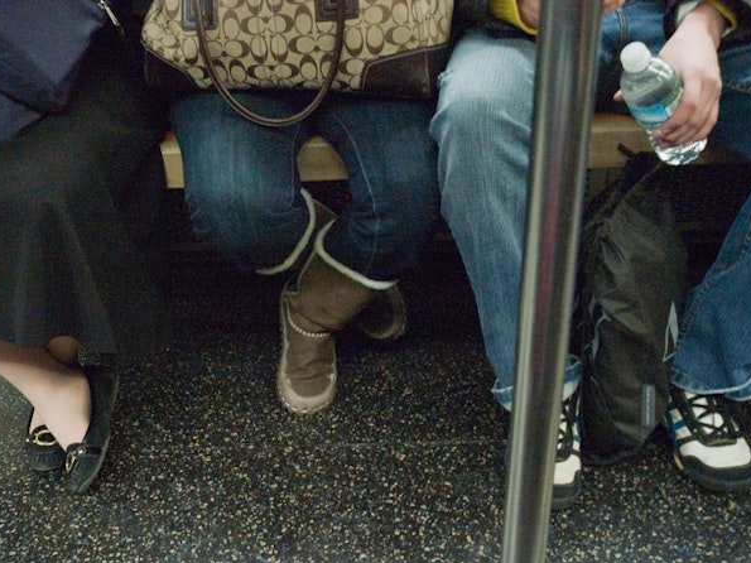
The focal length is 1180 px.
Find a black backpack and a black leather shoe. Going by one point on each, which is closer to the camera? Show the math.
Black backpack: at (626, 309), depth: about 178.0 cm
Black leather shoe: at (96, 431), depth: about 201.5 cm
Comparison: 178.0 < 201.5
Closer: black backpack
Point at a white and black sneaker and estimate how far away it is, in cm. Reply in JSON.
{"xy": [568, 455], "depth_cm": 185.4}
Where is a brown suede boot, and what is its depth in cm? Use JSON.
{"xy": [317, 330], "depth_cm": 214.9}
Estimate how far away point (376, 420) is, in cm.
208.8
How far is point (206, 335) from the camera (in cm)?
243.3
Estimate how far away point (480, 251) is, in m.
1.775
